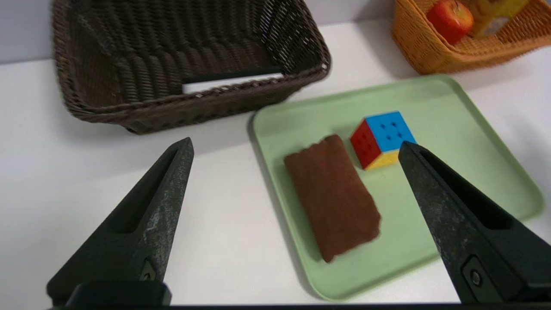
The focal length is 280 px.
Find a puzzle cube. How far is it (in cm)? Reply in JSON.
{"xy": [381, 132], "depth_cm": 35.7}
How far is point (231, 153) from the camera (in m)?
0.377
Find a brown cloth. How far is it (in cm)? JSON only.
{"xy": [335, 198], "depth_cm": 30.4}
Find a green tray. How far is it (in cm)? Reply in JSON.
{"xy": [452, 130], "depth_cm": 45.1}
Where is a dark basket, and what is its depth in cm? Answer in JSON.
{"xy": [138, 46], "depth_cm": 40.4}
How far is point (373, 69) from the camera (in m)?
0.492
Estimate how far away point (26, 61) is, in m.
0.393
